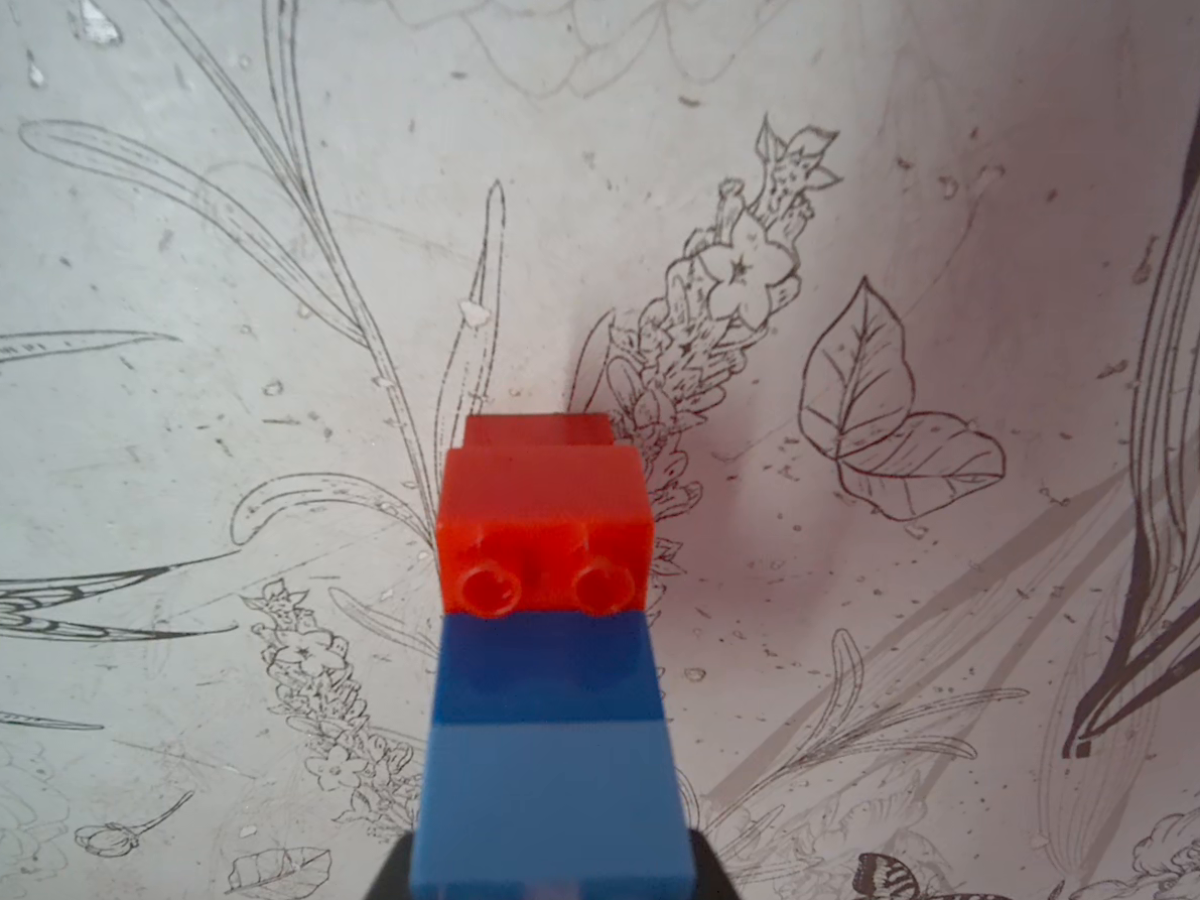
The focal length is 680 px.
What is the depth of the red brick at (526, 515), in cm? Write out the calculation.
Actual size ≈ 3.2 cm
Endpoints: (438, 517), (652, 514)
Size in the image = √((652 − 438)² + (517 − 514)²) = 214 px
Depth = focal length × actual size / size in the image = 680 × 3.2 / 214 = 10.2 cm
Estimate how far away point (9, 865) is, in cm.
24.3
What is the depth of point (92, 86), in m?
0.115
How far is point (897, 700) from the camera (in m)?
0.212
